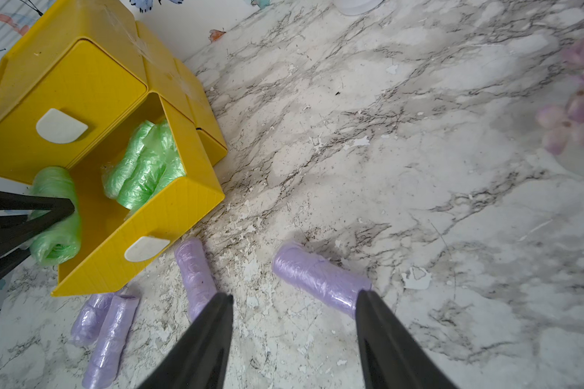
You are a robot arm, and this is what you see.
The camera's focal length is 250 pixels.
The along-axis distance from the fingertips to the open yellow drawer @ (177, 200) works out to 6 inches.
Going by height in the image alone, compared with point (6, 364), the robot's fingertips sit higher.
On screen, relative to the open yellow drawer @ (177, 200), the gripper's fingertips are lower.
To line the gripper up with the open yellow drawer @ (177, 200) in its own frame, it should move 4 inches to the left and 2 inches down.
